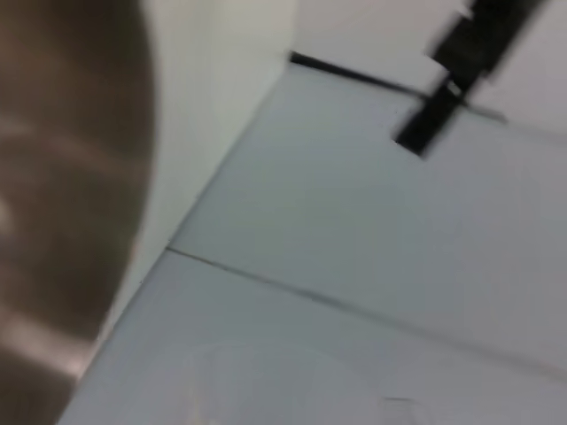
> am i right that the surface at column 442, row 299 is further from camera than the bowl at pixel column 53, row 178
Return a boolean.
True
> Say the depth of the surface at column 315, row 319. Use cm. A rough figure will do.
Approximately 53 centimeters.
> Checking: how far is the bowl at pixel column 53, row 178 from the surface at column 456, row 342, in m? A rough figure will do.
Approximately 0.42 meters.
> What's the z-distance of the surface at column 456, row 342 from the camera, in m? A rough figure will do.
Approximately 0.53 meters.
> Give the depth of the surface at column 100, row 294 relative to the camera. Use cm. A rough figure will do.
Approximately 26 centimeters.
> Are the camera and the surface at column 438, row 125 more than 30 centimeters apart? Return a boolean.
False
